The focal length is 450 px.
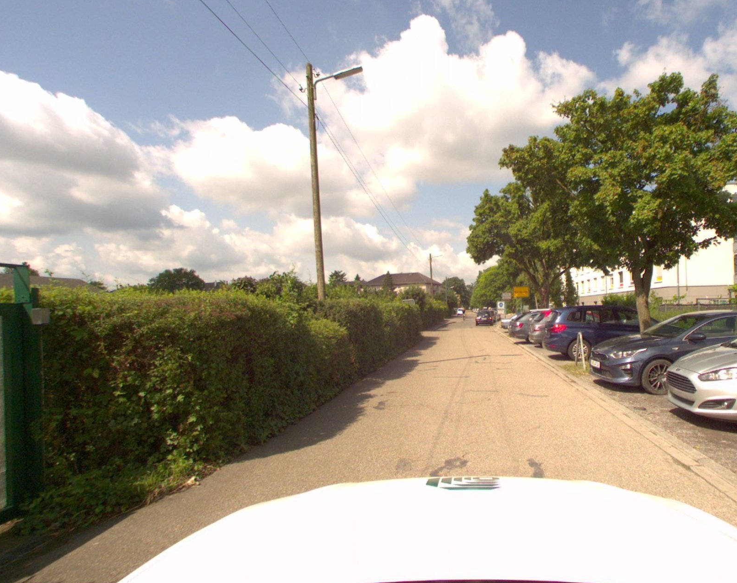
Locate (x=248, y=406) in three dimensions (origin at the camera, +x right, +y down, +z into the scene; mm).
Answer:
(-1346, 1346, 5647)

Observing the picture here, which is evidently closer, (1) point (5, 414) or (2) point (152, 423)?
(1) point (5, 414)

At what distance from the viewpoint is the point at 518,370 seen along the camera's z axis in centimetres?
1077

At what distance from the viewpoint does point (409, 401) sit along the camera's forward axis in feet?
24.5

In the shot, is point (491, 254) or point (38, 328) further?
point (491, 254)

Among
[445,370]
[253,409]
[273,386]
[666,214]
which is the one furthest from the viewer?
[445,370]

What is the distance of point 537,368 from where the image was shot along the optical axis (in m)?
10.9

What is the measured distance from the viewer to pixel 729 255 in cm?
3388

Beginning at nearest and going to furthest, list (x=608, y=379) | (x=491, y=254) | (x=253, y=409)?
1. (x=253, y=409)
2. (x=608, y=379)
3. (x=491, y=254)

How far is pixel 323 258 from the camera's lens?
11542mm

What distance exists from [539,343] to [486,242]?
7668mm

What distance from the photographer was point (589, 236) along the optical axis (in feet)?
33.3

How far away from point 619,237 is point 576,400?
4883 mm

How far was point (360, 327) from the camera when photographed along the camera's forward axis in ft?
34.0

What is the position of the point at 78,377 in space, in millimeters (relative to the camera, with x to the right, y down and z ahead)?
(-2567, 792, 4691)

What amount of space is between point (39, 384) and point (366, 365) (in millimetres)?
7411

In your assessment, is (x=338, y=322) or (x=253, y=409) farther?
(x=338, y=322)

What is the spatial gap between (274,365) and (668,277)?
39825 millimetres

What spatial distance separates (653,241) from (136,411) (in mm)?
10667

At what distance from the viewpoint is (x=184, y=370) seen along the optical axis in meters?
4.82

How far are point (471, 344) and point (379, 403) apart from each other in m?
13.3

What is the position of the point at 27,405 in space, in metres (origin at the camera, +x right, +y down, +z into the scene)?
(-2.72, 0.94, 4.30)

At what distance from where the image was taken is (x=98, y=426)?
4.69 m
